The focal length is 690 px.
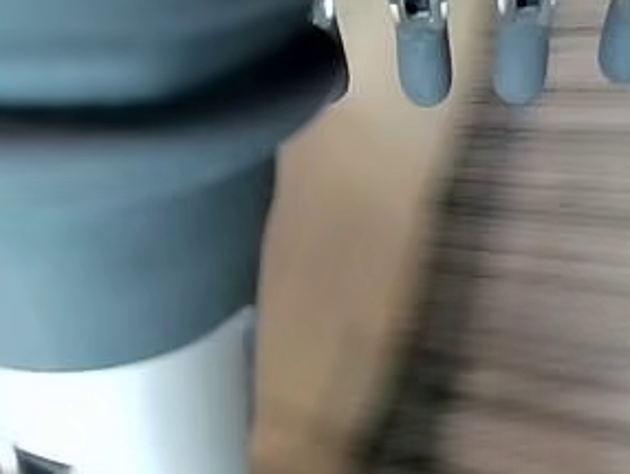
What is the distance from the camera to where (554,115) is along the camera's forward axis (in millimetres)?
579

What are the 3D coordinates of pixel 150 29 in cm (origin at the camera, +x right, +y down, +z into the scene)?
(-1.1, -1.4, 4.9)

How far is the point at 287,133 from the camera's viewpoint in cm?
6.3

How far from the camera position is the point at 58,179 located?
53 mm

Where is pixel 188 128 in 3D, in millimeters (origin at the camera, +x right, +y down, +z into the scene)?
(-9, -8, 54)

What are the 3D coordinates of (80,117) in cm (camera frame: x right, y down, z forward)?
(-1.7, -0.9, 5.2)

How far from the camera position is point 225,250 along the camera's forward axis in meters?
0.064

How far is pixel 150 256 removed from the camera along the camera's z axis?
59 millimetres

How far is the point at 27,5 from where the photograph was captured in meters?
0.047

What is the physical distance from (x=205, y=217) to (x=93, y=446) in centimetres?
2.6

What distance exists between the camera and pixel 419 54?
0.175 meters

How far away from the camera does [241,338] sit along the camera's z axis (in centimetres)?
7.2

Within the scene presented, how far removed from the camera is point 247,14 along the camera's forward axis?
5.4 centimetres
